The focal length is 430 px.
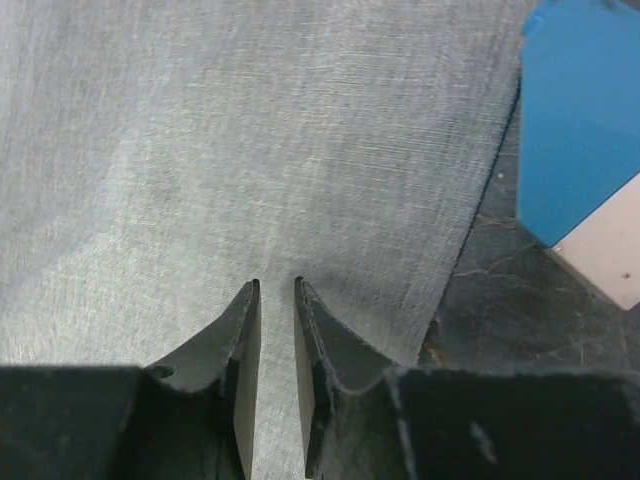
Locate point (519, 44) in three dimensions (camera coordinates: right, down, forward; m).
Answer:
(0.060, -0.059, 0.135)

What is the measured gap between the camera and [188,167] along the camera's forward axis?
0.182 meters

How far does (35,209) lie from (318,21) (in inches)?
7.02

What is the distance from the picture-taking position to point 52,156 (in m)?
0.218

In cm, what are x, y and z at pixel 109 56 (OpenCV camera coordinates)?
(-10.4, -9.1, 20.4)

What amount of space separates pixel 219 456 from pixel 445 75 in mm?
130

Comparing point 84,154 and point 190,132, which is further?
point 84,154

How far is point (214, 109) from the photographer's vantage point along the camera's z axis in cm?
17.8

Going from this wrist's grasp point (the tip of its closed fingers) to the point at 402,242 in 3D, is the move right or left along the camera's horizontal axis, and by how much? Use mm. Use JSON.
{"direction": "right", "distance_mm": 42}

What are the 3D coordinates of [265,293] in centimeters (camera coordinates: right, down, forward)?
(-2.1, 2.1, 16.6)

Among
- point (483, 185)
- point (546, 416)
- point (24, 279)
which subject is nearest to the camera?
point (546, 416)

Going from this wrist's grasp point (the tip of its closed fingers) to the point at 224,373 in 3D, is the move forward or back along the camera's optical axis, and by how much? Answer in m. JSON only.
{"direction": "back", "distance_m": 0.077}

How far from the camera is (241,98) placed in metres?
0.173

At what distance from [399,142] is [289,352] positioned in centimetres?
8.5

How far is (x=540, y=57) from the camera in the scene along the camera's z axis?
105mm

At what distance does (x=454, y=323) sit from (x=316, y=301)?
0.158 ft

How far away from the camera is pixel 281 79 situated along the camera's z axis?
167 millimetres

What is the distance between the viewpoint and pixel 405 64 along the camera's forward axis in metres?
0.149

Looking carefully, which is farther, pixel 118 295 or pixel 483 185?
pixel 118 295

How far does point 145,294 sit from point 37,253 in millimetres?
82

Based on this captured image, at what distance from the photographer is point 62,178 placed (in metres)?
0.214

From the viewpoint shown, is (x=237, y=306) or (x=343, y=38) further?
(x=343, y=38)

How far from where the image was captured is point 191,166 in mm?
182

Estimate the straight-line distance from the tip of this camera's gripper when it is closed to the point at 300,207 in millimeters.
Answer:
33

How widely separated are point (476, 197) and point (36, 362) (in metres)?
0.230

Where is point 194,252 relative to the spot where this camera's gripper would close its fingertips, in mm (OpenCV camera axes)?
(-38, -12, 31)

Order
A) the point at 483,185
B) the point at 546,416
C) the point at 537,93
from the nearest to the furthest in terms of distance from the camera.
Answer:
the point at 546,416, the point at 537,93, the point at 483,185
